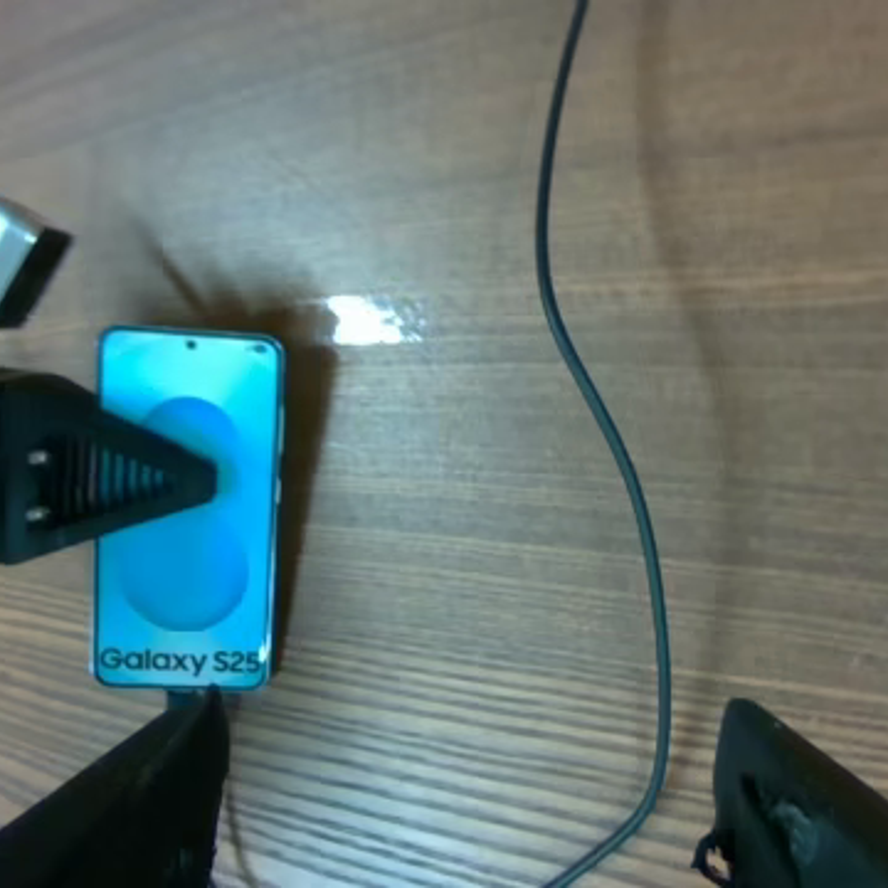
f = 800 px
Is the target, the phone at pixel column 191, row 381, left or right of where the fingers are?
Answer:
left
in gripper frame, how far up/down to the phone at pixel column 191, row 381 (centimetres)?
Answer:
3.3 down
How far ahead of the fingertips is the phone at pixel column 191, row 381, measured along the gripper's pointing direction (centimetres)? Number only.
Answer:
21.0
